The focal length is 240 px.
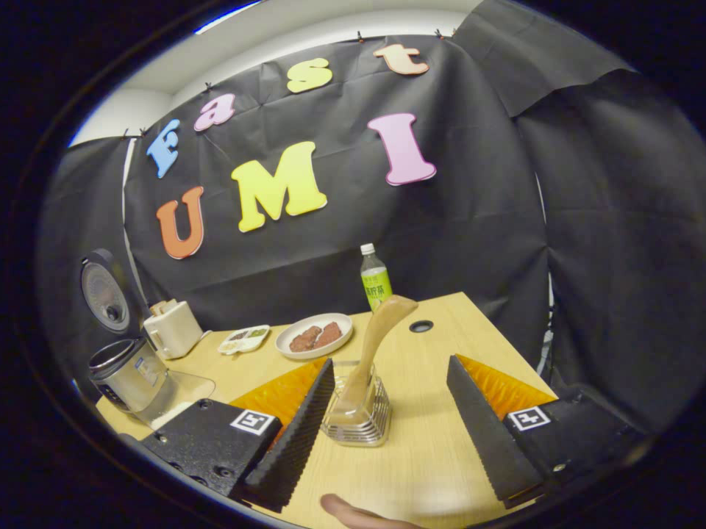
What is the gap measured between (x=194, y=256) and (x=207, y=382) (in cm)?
61.8

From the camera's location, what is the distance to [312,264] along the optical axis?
80.0 cm

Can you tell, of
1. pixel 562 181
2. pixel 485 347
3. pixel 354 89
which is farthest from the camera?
pixel 354 89

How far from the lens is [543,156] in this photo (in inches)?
19.30

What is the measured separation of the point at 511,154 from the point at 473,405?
0.834m

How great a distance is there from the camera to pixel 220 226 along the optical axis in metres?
0.817

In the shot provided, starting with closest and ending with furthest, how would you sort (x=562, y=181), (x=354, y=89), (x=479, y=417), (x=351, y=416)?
(x=479, y=417) < (x=351, y=416) < (x=562, y=181) < (x=354, y=89)

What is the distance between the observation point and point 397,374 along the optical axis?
1.161ft

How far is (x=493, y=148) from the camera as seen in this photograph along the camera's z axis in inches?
23.35

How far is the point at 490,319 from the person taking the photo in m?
0.744

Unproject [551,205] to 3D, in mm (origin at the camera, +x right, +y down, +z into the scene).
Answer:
(623, -223, 538)

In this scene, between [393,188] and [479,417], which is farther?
[393,188]

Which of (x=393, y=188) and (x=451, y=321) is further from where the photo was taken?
(x=393, y=188)

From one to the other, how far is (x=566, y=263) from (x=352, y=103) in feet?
3.220

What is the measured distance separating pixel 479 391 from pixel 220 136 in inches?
45.40

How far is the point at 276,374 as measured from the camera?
1.413 feet

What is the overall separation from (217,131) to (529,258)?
136.7cm

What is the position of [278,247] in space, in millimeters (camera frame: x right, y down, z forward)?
(-265, -66, 811)

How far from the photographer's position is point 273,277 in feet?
2.702

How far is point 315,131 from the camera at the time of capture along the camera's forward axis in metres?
0.742

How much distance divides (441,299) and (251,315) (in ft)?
2.298

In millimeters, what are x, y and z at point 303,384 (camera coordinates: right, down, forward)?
(-29, 74, 113)

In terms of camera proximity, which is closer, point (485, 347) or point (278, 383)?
point (278, 383)
